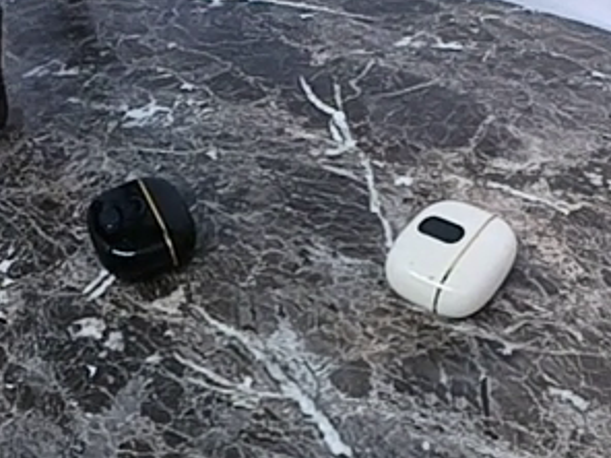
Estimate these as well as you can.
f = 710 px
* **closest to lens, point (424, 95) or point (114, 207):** Point (114, 207)
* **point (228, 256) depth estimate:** 30.8 centimetres
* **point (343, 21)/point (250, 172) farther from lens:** Point (343, 21)
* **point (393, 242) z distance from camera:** 30.8 centimetres
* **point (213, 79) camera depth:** 42.3 centimetres
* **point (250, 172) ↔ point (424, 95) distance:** 11.3 centimetres
